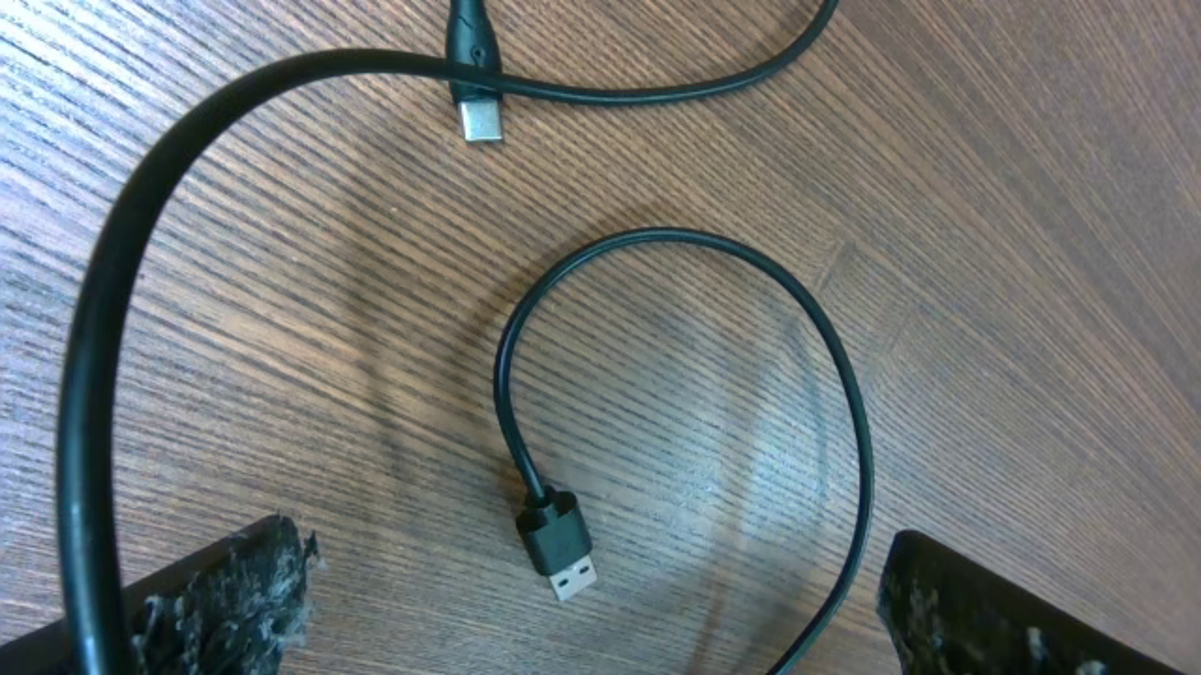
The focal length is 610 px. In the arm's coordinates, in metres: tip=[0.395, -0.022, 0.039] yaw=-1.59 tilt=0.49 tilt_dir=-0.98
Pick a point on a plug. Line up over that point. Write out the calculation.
Plug: pixel (552, 527)
Where the gripper would land: (513, 452)
Offset right in the image ≈ 0.008 m
Offset up in the image ≈ -0.018 m
Image right, in the arm's axes = (cos(yaw), sin(yaw)) = (cos(-1.59), sin(-1.59)) = (-0.019, -1.000)
Image up, in the arm's axes = (-sin(yaw), cos(yaw)) = (1.000, -0.019)
Move = offset right · image right + offset up · image up = 0.008 · (-0.019, -1.000) + (-0.018) · (1.000, -0.019) = (-0.018, -0.008) m
Goal = tip + move = (0.395, -0.022) + (-0.018, -0.008) = (0.377, -0.030) m
Distance to move = √((-0.018)² + (-0.008)²) = 0.01970 m
Already lined up (within 0.02 m)? 0.01970 < 0.02, so yes
